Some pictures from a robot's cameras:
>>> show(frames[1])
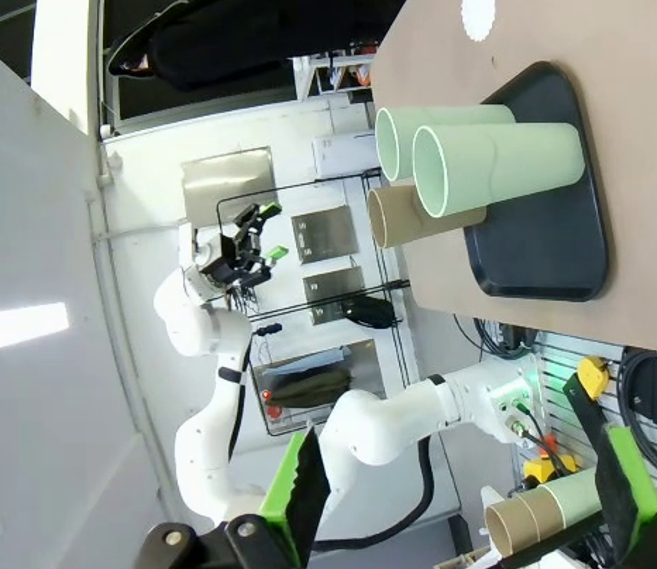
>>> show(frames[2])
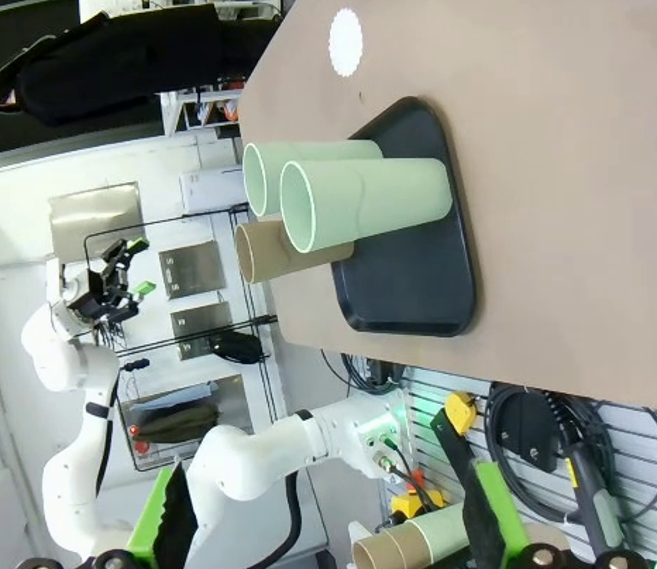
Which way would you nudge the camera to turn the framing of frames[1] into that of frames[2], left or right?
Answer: Right
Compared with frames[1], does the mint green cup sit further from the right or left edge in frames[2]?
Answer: Right
